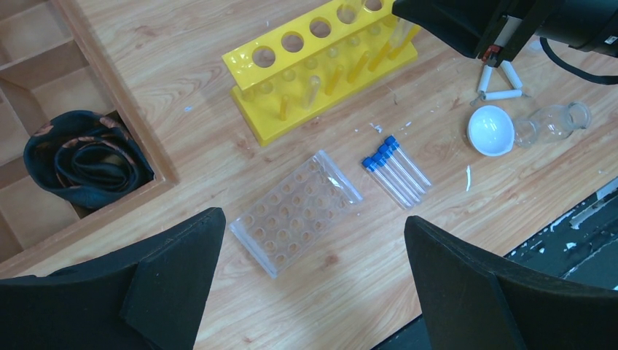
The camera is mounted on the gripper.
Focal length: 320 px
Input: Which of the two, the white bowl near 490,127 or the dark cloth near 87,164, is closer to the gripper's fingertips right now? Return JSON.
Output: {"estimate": "dark cloth"}
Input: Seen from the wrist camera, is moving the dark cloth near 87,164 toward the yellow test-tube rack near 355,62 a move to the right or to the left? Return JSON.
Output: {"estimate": "right"}
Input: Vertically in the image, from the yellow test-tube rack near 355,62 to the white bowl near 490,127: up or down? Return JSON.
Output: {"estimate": "down"}
